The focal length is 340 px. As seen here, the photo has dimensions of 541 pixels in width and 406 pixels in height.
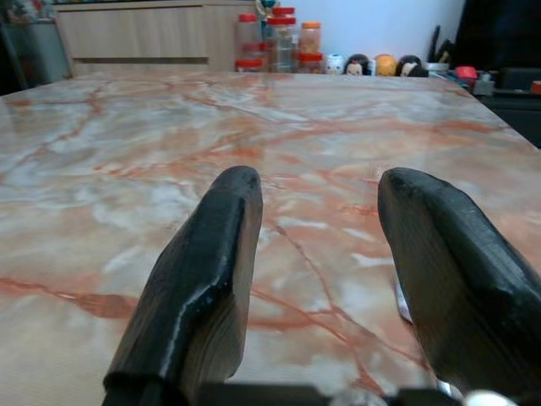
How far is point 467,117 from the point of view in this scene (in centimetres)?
48.4

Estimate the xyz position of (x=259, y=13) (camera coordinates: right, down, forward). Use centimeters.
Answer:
(-4.7, -81.5, 151.1)

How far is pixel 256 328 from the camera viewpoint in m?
0.170

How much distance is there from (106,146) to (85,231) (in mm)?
185

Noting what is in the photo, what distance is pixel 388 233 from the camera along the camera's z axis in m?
0.098

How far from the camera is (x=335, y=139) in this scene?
1.322 ft

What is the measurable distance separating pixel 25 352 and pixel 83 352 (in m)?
0.027

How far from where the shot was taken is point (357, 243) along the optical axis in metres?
0.229

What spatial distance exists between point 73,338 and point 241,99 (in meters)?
0.490

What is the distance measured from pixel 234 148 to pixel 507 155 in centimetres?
28.9

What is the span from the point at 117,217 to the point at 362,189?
0.199m

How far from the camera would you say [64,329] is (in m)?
0.171

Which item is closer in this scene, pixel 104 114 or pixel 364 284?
pixel 364 284

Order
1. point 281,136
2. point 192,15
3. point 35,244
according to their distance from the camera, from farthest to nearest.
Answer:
point 192,15 → point 281,136 → point 35,244

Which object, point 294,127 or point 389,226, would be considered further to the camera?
point 294,127

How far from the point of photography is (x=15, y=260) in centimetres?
22.2

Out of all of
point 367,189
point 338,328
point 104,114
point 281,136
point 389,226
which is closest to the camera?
point 389,226

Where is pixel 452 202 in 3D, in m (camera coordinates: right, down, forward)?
(0.037, 0.001, 0.069)

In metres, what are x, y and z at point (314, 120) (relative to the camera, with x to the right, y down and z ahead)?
(0.060, -0.108, 0.473)

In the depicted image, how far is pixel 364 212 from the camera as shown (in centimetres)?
26.1

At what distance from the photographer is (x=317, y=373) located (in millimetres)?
148

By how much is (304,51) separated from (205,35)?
1.504ft

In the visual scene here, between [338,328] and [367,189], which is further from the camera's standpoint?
[367,189]
